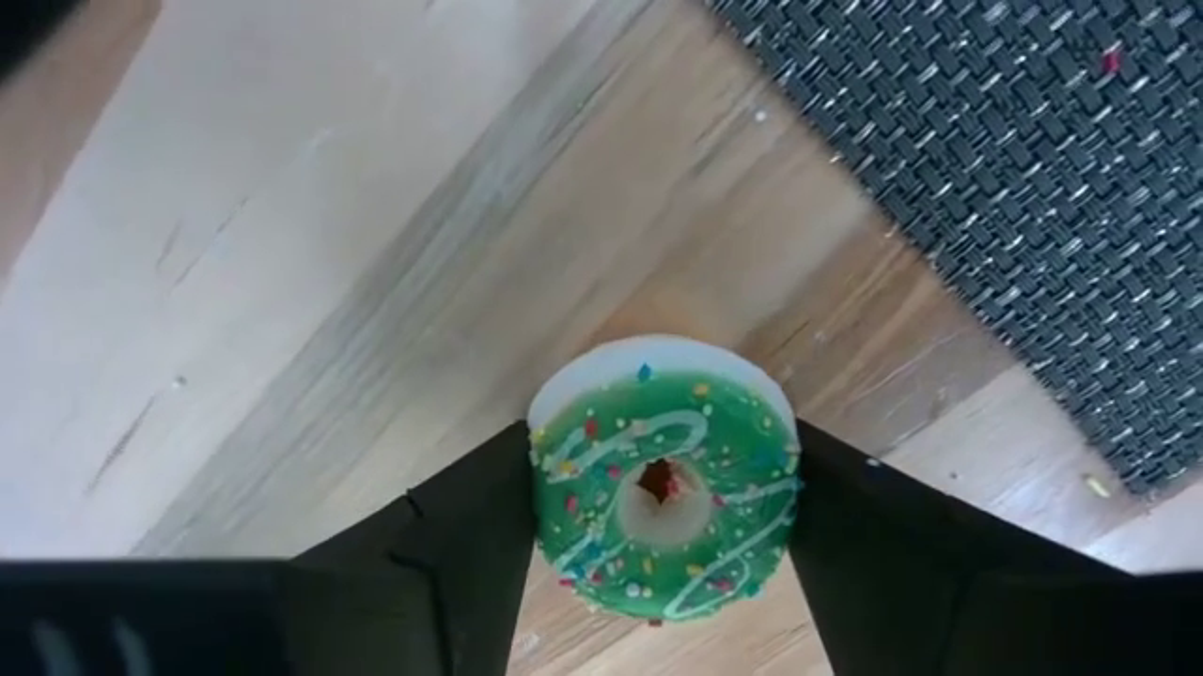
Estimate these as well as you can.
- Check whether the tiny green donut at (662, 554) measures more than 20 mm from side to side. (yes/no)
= yes
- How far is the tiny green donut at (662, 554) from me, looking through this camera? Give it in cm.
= 9.7
